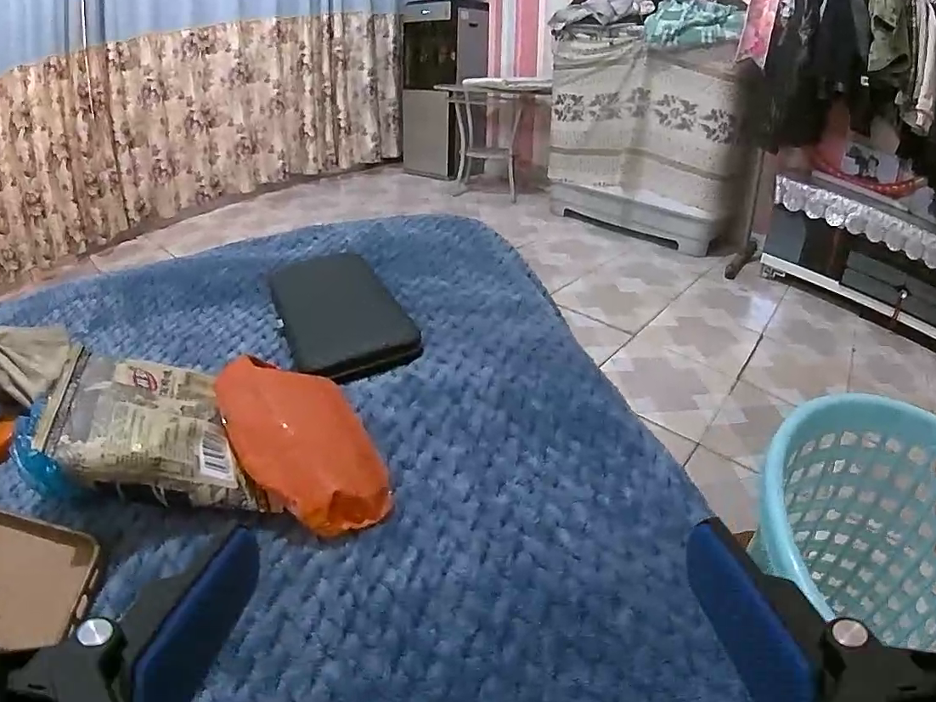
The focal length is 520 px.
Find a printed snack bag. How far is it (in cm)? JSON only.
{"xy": [146, 437], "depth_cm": 21.0}
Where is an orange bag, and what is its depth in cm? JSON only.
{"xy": [299, 445], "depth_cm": 24.0}
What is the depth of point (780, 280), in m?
1.778
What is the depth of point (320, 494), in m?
0.221
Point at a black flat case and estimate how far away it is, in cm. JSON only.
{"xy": [341, 314], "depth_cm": 34.9}
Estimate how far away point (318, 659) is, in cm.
16.8
